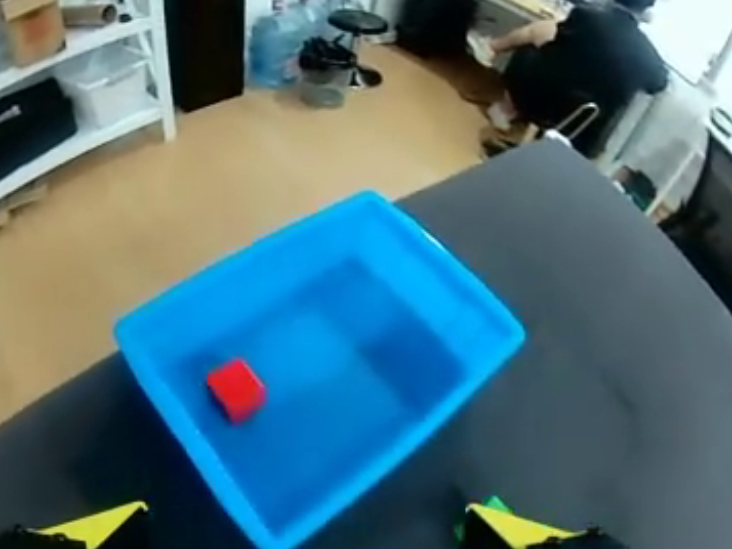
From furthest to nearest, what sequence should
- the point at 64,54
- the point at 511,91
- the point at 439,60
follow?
1. the point at 439,60
2. the point at 511,91
3. the point at 64,54

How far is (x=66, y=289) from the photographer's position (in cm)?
109.1

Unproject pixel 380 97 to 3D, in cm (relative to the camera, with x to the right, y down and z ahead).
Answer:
(9.7, -92.6, 211.8)

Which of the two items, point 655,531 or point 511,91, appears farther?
point 511,91

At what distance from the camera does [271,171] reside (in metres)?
1.578

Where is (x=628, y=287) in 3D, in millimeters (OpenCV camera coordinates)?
(333, 1, 476)

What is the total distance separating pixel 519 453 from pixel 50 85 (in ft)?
6.103

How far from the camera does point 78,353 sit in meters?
0.982

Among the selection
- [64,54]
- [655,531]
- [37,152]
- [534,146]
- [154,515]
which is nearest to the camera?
[154,515]

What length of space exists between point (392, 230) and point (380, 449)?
16.8 centimetres

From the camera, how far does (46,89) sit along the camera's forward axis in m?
1.225

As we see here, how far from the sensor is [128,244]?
48.71 inches

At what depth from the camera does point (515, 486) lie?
29.1 cm

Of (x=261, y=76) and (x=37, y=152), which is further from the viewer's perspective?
(x=261, y=76)

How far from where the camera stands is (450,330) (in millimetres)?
342

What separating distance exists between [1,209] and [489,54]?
2.416 metres

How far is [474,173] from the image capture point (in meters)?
0.531

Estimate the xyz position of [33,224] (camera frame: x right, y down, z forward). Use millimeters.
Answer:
(-1167, -241, 1214)

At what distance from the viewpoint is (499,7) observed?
2355 mm

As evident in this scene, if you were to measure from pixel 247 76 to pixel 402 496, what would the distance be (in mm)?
2138

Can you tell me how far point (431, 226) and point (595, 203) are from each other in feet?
1.017

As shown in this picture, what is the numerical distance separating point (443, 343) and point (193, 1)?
1.689m

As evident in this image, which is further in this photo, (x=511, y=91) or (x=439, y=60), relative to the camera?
(x=439, y=60)
